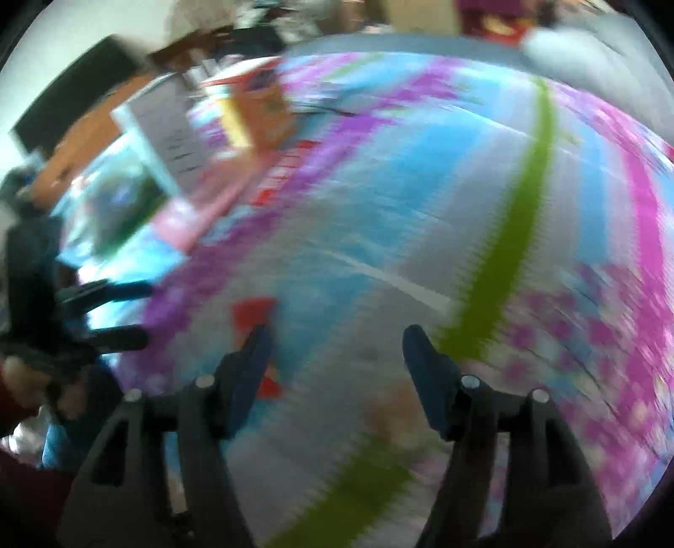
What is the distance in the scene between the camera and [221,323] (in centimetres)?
20.9

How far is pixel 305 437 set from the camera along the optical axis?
14.6cm

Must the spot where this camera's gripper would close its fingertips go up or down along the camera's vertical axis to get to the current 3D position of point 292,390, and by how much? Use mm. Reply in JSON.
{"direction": "down", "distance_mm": 50}

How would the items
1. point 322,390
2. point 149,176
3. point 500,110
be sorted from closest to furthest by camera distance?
1. point 322,390
2. point 500,110
3. point 149,176

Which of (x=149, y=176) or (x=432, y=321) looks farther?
(x=149, y=176)

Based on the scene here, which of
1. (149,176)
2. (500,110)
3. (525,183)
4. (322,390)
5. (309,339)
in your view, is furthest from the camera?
(149,176)

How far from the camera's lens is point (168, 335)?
213mm

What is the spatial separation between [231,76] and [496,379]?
0.385 meters

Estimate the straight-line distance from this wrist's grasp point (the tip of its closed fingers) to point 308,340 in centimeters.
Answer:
6.3

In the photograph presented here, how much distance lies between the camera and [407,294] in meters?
0.188

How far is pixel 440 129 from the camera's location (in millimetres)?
286

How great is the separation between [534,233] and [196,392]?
0.265m

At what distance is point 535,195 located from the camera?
7.97 inches

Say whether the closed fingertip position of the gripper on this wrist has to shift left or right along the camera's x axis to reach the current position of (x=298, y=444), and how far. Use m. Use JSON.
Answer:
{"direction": "left", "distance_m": 0.023}

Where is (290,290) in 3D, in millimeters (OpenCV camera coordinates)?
(-35, 19, 214)

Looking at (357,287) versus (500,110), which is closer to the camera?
(357,287)

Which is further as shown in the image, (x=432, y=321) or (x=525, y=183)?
(x=525, y=183)

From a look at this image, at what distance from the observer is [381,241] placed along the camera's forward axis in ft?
0.718

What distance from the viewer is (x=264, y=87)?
10.46 inches

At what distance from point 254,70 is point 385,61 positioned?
0.436 meters

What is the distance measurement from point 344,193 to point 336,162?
5.3 centimetres

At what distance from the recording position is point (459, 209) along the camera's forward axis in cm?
21.8

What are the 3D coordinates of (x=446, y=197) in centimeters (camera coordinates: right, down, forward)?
(11.2, -6.9, 22.8)

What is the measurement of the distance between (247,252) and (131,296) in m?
0.141

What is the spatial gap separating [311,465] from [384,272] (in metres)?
0.153

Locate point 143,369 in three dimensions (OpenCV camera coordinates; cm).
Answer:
(-19.6, 10.5, 20.1)

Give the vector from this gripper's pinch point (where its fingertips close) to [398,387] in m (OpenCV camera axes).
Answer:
(0.043, 0.041, 0.024)
